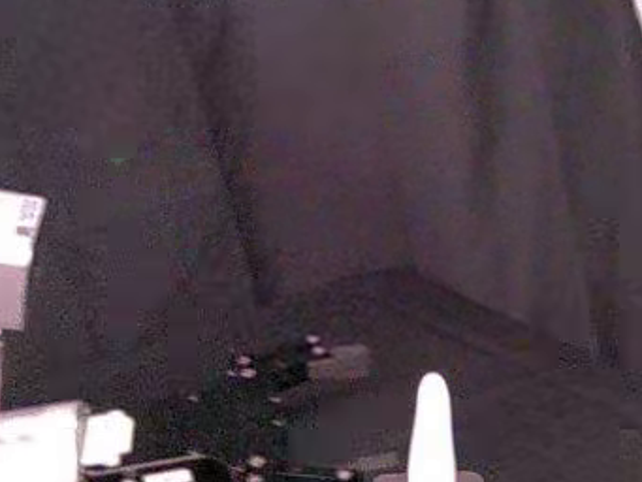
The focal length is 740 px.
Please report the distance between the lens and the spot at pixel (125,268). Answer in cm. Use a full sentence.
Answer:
The distance between the lens and the spot at pixel (125,268) is 81.5 centimeters.
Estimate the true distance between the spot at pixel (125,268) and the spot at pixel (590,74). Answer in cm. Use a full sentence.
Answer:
The Euclidean distance from the spot at pixel (125,268) to the spot at pixel (590,74) measures 55.5 centimeters.
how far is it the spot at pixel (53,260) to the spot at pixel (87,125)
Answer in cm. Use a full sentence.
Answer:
A string stretched from the spot at pixel (53,260) to the spot at pixel (87,125) would measure 14.6 centimeters.
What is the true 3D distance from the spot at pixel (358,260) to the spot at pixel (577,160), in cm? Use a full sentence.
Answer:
From the spot at pixel (358,260) to the spot at pixel (577,160) it is 28.3 centimeters.
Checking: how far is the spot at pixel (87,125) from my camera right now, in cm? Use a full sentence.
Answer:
The camera is separated from the spot at pixel (87,125) by 76.0 centimeters.
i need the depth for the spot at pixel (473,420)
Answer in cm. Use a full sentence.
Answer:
Along the camera's viewing axis, the spot at pixel (473,420) is 55.4 centimeters out.
